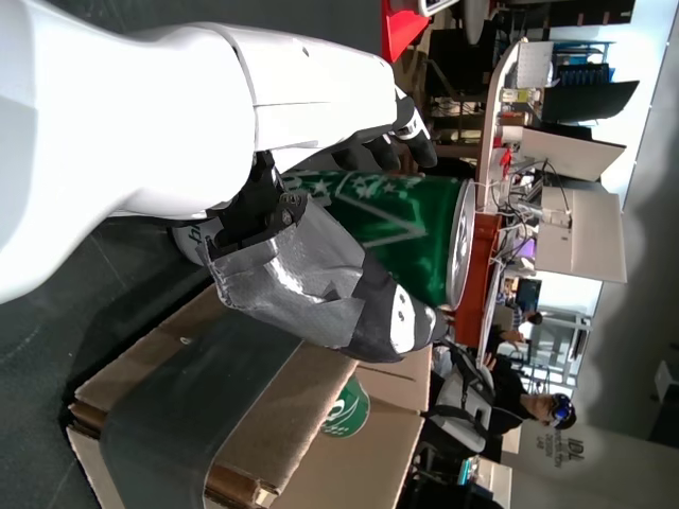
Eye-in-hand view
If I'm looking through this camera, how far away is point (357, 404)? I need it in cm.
29.8 centimeters.
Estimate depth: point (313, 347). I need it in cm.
17.2 centimeters.
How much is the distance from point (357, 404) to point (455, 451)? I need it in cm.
153.8 centimeters.
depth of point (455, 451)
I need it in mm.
1625 millimeters.
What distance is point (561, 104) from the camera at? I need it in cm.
200.9 centimeters.
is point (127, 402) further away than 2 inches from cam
Yes.
